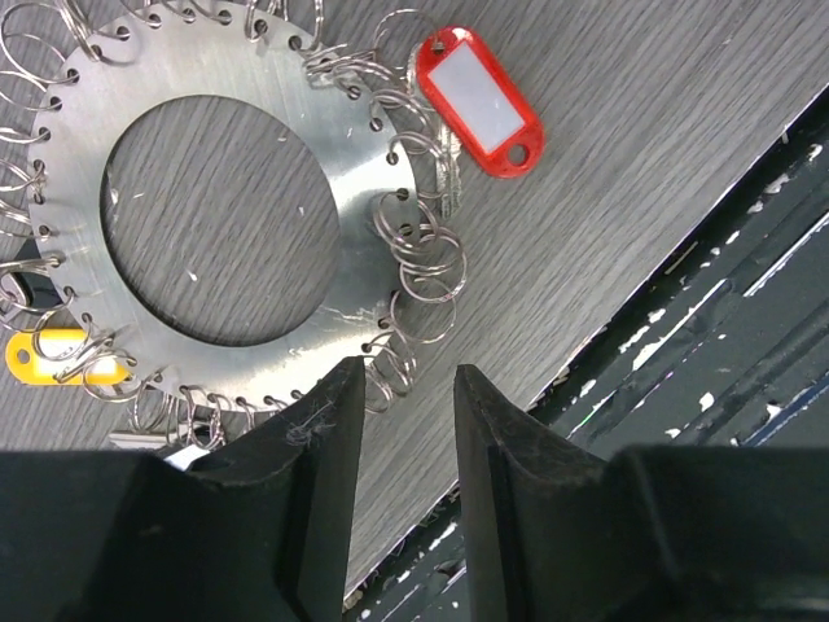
(1) Taking horizontal pixel position as a number rising toward the right, does the yellow-tagged key located at <33, 369> score higher than the red tag located at <461, 77>?
Solution: no
(2) If the arm slides the red tag located at <461, 77> to the left in the image, does that move it away from or toward the yellow-tagged key located at <33, 369>?
Solution: toward
